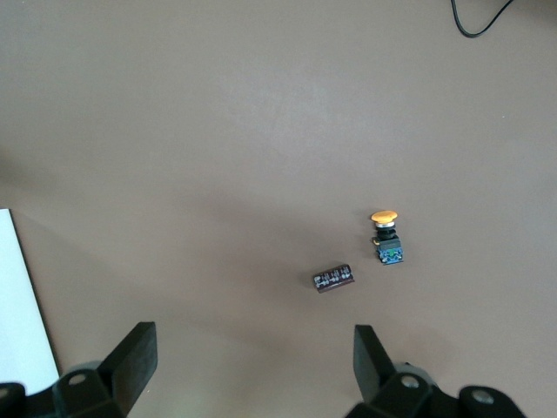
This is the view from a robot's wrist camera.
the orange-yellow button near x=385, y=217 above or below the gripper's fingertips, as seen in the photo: above
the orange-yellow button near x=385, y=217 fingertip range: 39.5 cm
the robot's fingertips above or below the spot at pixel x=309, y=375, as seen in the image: above
